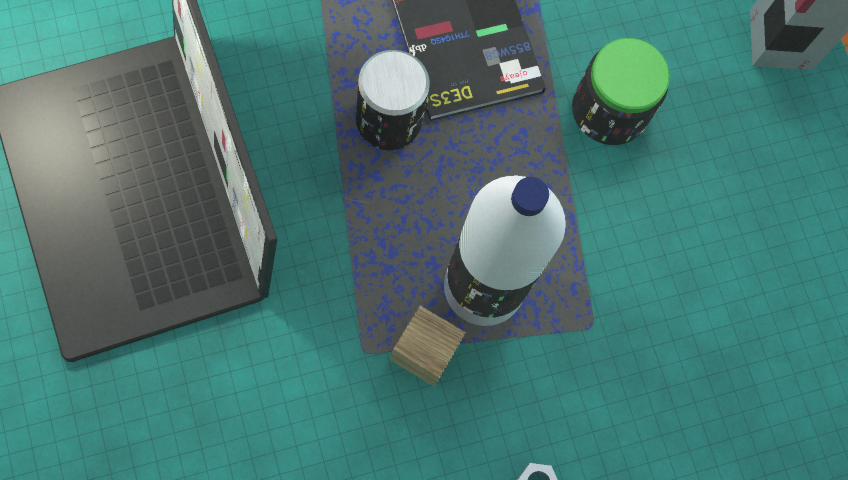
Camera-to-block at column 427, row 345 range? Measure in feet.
4.0
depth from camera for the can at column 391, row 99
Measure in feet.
4.1
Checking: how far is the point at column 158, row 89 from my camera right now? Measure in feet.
4.4
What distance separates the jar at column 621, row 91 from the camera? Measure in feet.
4.2
